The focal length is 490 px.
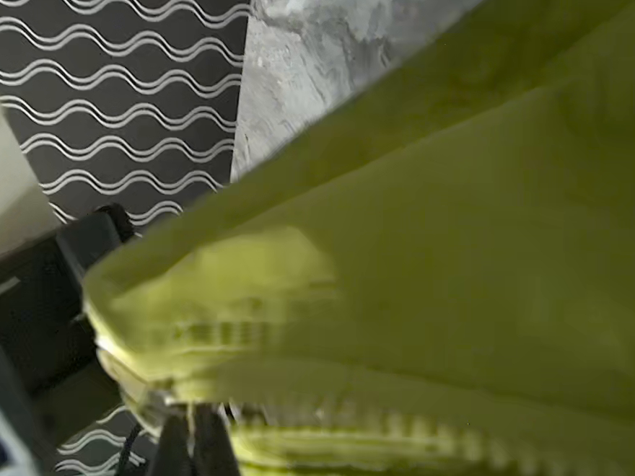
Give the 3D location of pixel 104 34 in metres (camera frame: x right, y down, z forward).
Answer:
(-0.246, -0.221, 0.503)

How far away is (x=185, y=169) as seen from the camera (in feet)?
2.025

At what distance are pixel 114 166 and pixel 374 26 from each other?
0.376 meters

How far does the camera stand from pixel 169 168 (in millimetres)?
605

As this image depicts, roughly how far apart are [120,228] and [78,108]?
16.70 inches

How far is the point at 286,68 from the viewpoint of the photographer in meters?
0.446

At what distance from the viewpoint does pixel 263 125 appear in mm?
493

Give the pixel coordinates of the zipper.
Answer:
[386, 433]

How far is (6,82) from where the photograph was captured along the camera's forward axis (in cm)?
46.7

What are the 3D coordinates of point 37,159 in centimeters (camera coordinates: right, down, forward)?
(-33.4, -8.4, 51.5)

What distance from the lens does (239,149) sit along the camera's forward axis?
55.2cm

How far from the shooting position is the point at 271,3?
470 millimetres

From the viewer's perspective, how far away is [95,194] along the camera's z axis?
0.568m
